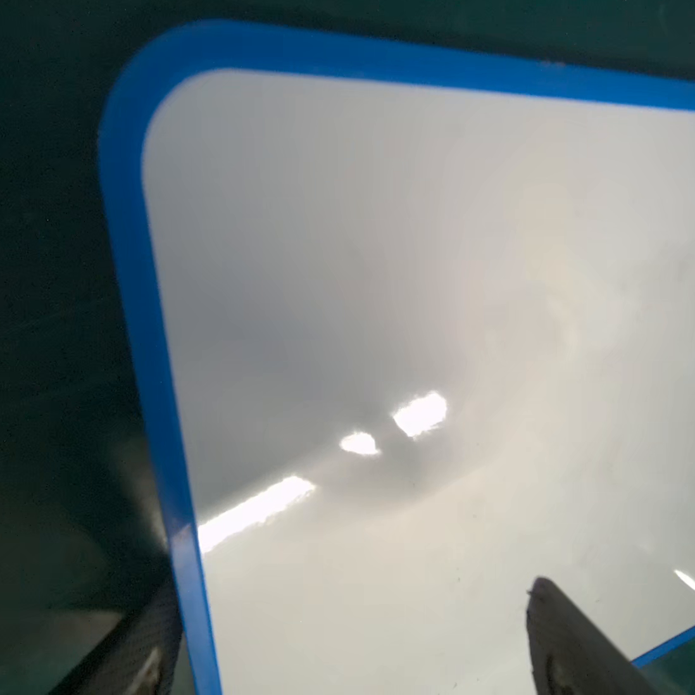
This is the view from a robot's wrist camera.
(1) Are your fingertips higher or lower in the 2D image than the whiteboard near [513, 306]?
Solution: Lower.
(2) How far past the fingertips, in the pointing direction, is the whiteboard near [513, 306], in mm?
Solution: 29 mm.
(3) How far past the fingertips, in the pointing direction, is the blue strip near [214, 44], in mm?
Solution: 15 mm.
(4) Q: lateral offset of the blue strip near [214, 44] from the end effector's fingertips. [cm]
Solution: 2.2 cm to the left.
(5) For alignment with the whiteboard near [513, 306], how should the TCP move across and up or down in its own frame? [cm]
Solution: 3.6 cm to the right, 4.9 cm up.
